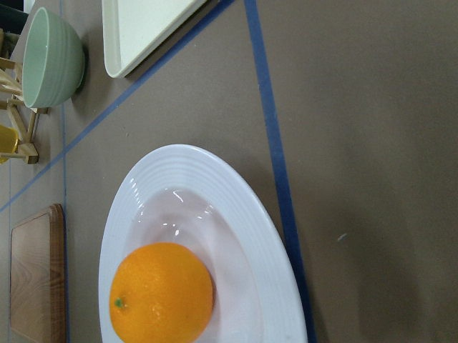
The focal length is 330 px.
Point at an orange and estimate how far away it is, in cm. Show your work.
Pixel: (161, 293)
Edge pixels: (110, 292), (214, 292)
Size in pixels = 214 − 110 = 104 px
Actual size ≈ 6.9 cm
Depth = focal length × actual size ÷ size in pixels = 330 × 6.9 ÷ 104 = 21.9 cm
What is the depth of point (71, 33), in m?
0.432
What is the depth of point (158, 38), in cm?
29.5
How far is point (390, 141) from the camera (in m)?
0.157
